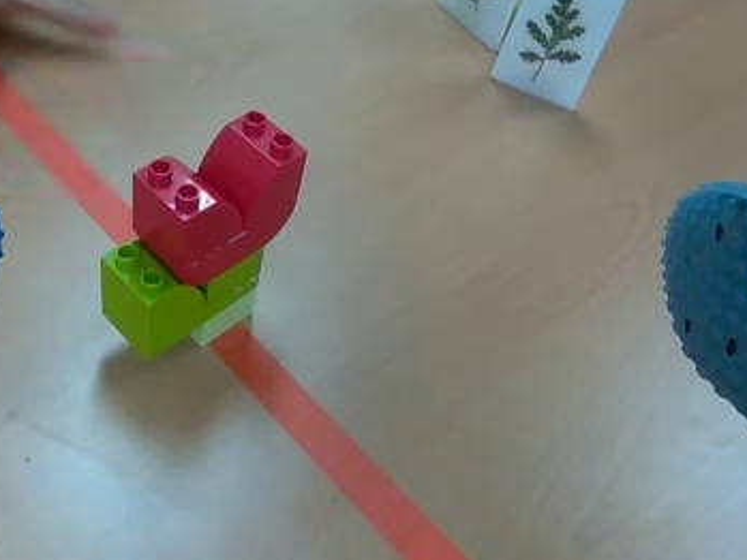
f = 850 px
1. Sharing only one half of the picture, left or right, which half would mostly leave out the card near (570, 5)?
Left
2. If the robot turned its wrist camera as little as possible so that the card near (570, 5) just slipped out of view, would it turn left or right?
Left
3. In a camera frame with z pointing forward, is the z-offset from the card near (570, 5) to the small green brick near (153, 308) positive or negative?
Negative
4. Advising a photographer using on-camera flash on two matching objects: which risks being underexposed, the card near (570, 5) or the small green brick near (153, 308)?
The card
